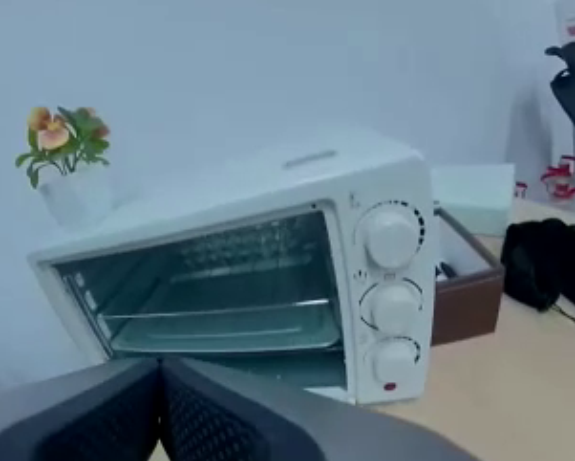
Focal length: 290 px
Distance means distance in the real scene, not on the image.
The distance separating point 419,318 and point 180,96 is roughly 24.6 inches.
The distance separating point 323,113 and point 394,0 is roughly 12.5 inches.
The distance separating point 268,232 and point 239,278 is roughly 3.7 inches.
